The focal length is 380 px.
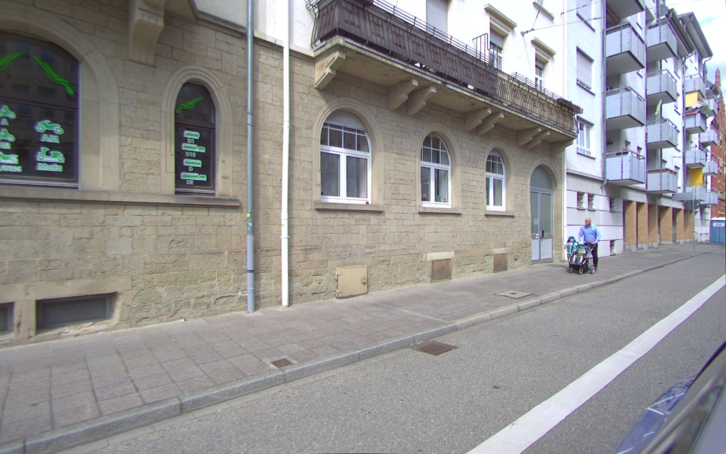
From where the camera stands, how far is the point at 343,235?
7607 mm

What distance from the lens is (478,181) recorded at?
10759 mm

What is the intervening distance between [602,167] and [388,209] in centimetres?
1408

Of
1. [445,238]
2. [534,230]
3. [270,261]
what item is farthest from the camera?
[534,230]

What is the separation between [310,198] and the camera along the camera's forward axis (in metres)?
7.11

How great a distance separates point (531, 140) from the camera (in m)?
12.6

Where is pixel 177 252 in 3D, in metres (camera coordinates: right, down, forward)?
(-2.70, 0.43, 5.60)

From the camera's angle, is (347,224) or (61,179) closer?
(61,179)

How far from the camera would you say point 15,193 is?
439 centimetres

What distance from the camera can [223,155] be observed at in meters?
6.05

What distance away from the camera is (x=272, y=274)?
654 centimetres

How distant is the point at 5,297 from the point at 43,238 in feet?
2.41

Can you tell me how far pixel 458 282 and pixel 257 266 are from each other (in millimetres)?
5255

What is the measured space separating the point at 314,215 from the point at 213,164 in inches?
78.0

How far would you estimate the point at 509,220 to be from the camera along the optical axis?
11900 mm

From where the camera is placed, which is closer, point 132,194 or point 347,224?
point 132,194

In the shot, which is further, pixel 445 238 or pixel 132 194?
pixel 445 238

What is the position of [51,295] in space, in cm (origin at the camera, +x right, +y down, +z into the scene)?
(-378, 87, 462)

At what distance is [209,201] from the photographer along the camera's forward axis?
19.1ft

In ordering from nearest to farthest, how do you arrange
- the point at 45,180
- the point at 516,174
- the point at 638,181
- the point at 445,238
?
the point at 45,180 < the point at 445,238 < the point at 516,174 < the point at 638,181

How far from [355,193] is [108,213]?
4.98m

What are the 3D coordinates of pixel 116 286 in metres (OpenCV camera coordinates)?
(-3.25, 0.82, 5.05)

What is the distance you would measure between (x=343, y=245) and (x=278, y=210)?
157cm
